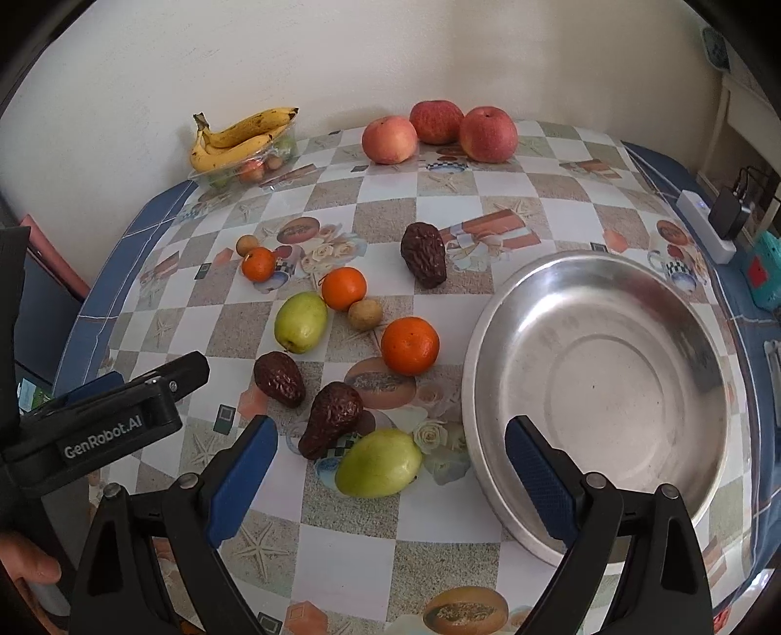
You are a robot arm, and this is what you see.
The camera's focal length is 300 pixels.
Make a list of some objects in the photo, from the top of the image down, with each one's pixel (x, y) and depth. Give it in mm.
- red apple: [436, 122]; 336 mm
- yellow banana: [262, 122]; 351 mm
- red apple: [487, 134]; 289 mm
- red apple: [387, 139]; 320 mm
- clear plastic container: [277, 158]; 400 mm
- yellow banana: [201, 160]; 379 mm
- red apple: [253, 171]; 393 mm
- dried red date: [422, 247]; 236 mm
- orange citrus fruit: [258, 265]; 271 mm
- orange citrus fruit: [342, 286]; 229 mm
- orange citrus fruit: [410, 346]; 194 mm
- round metal tray: [615, 370]; 185 mm
- dried red date: [276, 374]; 202 mm
- dried red date: [336, 411]; 182 mm

